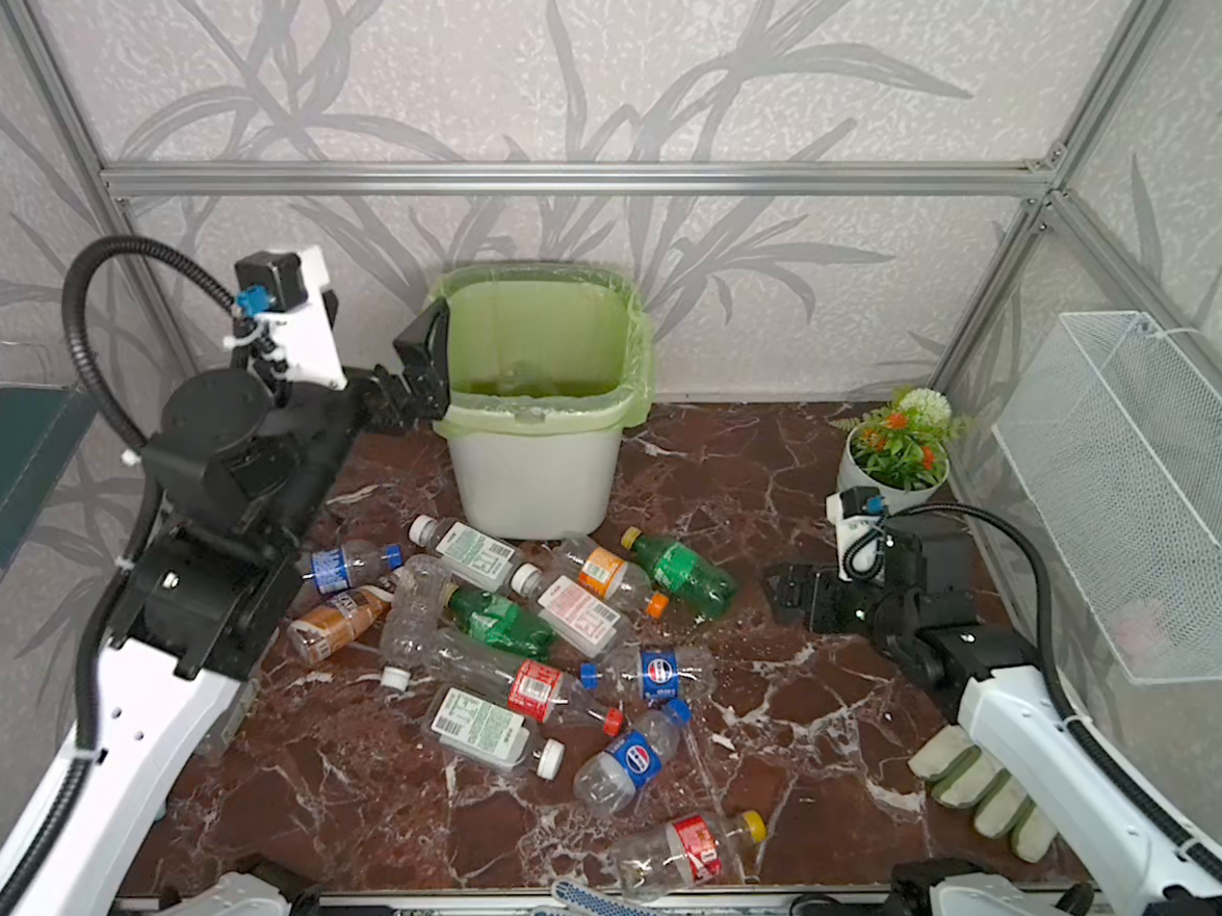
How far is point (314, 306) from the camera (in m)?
0.48
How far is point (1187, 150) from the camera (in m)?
0.81
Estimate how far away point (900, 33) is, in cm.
86.7
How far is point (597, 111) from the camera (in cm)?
93.1
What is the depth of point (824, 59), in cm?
88.6
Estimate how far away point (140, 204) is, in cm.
100.9
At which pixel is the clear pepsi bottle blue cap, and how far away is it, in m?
(630, 764), 0.819 m
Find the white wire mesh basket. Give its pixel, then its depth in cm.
(1193, 540), 64.4 cm
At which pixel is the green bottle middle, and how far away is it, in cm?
(498, 622), 94.7 cm
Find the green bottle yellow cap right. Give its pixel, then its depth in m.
(705, 590), 0.961 m
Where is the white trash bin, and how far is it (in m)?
(510, 486), 0.993 m
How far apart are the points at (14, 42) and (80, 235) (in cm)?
21.8
